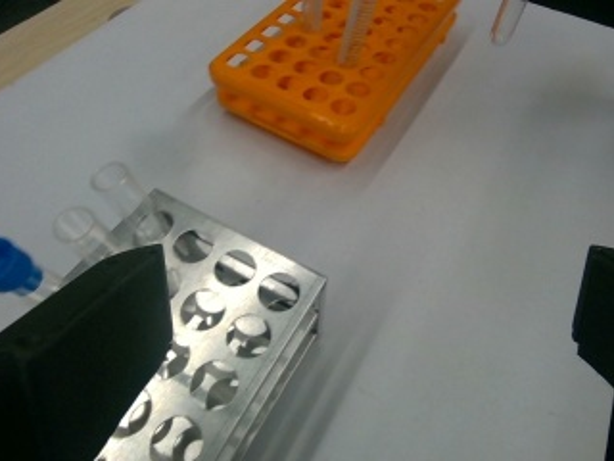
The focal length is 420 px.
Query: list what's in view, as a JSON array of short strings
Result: ["silver metal test tube rack", "orange test tube rack", "clear test tubes", "blue-capped tube", "tube with reddish contents", "white table surface", "black gripper fingers"]
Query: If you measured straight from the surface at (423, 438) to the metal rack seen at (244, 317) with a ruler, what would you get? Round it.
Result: Approximately 12 cm.
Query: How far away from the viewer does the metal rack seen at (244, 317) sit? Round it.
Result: The camera is 18 cm from the metal rack seen at (244, 317).
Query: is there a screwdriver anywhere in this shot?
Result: No, no screwdriver in view.
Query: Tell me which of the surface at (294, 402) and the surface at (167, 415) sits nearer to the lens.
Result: The surface at (167, 415) is the nearer one.
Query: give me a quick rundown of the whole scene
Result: Two test tube racks sit on a white surface, a silver metal one at lower left and an orange one near the top, each holding some clear tubes. A blue-capped tube pokes in at the left edge and a tube with something reddish in it shows at the top right. Black gripper fingers come in from the left and right sides.
